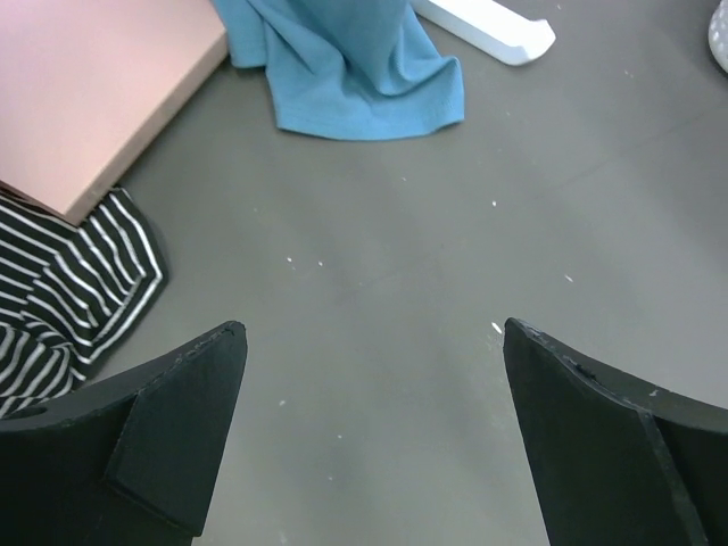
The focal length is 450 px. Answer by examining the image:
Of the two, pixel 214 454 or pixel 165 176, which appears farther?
pixel 165 176

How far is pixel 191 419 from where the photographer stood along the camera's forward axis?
0.107 meters

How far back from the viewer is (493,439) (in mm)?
263

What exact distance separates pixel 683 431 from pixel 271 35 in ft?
1.159

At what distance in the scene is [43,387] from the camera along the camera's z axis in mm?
238

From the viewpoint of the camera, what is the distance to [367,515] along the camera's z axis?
0.816ft

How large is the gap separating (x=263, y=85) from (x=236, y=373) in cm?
27.7

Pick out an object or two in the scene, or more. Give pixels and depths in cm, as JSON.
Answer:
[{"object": "pink board", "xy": [92, 92], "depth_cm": 29.6}, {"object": "black-and-white striped garment", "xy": [57, 296], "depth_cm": 26.5}]

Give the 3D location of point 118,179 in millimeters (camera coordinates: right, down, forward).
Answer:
(-181, -68, 318)

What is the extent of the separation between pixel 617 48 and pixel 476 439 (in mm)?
333

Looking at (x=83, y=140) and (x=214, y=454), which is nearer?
(x=214, y=454)

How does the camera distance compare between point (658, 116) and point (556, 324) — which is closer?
point (556, 324)

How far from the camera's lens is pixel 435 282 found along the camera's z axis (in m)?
0.295

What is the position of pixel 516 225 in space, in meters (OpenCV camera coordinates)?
(0.103, -0.033, 0.309)

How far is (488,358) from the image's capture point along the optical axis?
27.8 centimetres

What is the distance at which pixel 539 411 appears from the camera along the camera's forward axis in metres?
0.115

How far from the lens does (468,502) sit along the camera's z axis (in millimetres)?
251

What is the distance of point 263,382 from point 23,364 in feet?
0.403
